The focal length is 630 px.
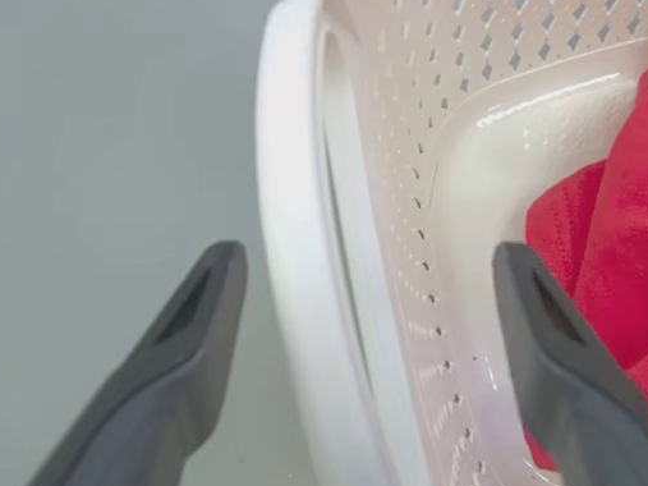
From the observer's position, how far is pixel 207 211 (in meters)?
0.260

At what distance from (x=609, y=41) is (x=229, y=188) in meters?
0.156

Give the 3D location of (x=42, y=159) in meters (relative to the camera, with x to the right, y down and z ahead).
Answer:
(-0.122, -0.036, 0.273)

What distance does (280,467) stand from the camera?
238 millimetres

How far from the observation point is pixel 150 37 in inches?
10.92

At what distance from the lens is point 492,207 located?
0.224 meters

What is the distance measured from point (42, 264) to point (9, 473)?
0.276 feet

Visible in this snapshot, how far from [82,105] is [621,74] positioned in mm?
220

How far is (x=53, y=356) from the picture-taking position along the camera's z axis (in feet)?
0.843

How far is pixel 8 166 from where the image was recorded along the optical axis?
275 millimetres

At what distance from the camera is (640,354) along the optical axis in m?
0.169

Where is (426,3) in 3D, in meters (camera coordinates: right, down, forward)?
(0.030, -0.071, 0.181)

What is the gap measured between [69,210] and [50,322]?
0.155 ft

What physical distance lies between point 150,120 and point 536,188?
0.162 m

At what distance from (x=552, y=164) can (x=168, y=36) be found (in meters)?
0.173

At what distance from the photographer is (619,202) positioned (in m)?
0.172

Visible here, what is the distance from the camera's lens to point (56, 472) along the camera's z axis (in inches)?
2.73

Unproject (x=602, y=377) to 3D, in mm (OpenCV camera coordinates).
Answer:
(35, 17, 77)
